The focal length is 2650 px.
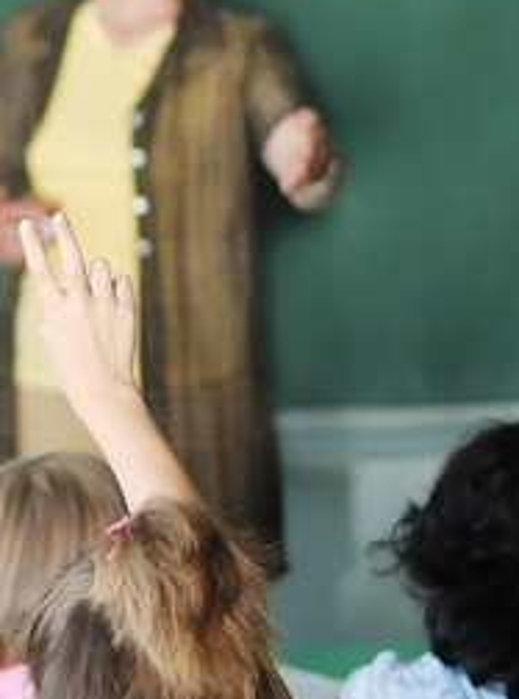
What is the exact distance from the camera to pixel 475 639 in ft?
10.7

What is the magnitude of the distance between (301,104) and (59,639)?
10.5ft

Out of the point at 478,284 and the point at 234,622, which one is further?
the point at 478,284

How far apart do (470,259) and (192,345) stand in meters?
0.64

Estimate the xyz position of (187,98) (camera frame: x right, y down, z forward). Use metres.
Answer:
(-0.14, -0.49, 5.22)

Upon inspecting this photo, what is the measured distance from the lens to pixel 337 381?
5.41 metres

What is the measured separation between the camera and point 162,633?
2.17 metres

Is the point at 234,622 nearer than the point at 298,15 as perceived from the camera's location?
Yes

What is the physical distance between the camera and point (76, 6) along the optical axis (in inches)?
204

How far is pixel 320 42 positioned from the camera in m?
5.35

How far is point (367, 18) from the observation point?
17.6 feet

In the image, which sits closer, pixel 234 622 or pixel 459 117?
pixel 234 622

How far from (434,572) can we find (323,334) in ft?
6.93

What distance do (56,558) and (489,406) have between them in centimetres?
230

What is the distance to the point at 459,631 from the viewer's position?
327cm

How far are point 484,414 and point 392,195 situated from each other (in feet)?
1.63

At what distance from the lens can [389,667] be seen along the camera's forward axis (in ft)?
11.3

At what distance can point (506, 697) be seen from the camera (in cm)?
330

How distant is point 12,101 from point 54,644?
10.0 feet

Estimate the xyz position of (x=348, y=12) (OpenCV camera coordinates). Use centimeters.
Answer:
(18, -68, 537)

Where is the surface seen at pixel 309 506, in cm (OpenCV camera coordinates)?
(10, 32, 542)
